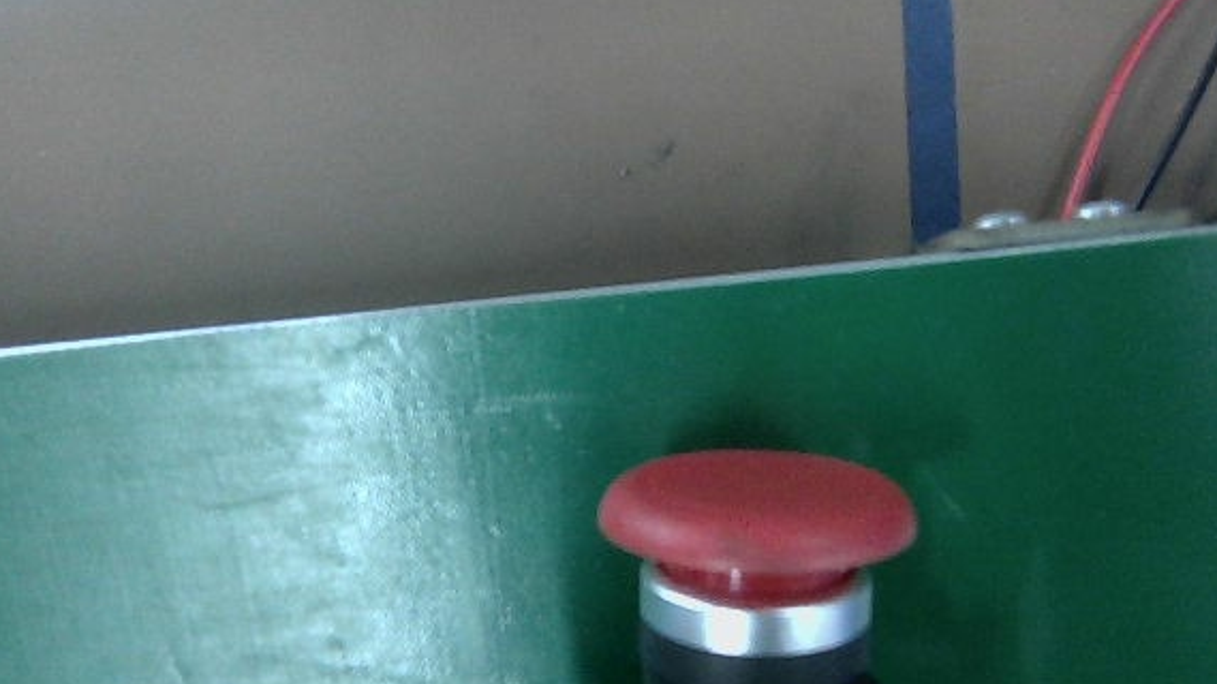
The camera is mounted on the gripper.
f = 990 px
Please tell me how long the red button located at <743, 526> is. 4.3 cm
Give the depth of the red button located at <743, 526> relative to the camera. 12.9 cm
